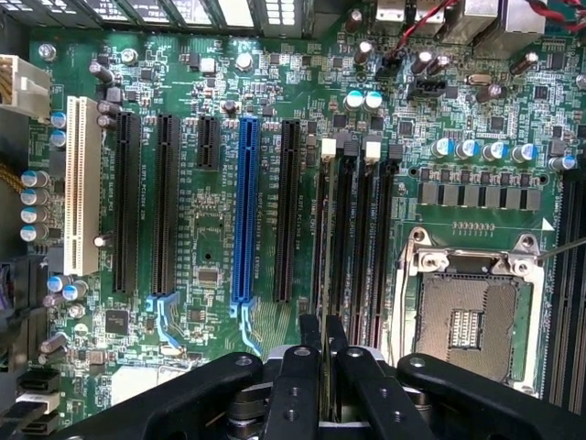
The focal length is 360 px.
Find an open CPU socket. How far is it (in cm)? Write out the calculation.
Pixel: (468, 315)
Edges: (392, 302), (540, 314)
Span in the image = √((540 − 392)² + (314 − 302)²) = 148 px
Physical span ≈ 7.8 cm
Distance from the camera = focal length × physical span / span in the image = 360 × 7.8 / 148 = 19.0 cm
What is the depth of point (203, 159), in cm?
17.6
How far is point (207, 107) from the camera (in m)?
0.182
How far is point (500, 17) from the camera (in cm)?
15.3
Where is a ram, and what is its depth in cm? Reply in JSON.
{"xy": [322, 241], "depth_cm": 18.4}
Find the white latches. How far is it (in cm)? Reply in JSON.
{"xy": [330, 144], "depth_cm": 16.5}
